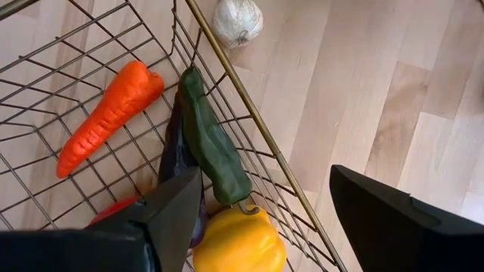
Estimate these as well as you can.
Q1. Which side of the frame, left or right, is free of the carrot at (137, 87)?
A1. right

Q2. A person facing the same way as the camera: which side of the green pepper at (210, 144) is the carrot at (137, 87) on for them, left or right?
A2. left

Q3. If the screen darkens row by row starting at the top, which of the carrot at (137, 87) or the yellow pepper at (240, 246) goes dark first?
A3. the carrot

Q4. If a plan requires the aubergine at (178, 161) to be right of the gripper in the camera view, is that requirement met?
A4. no

